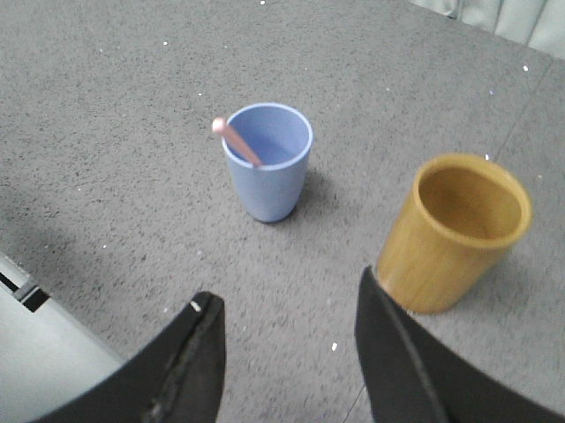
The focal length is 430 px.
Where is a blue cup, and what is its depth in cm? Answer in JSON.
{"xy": [275, 129], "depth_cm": 41.5}
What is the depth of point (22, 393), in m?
1.174
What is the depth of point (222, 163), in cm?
49.4
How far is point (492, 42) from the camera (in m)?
0.634
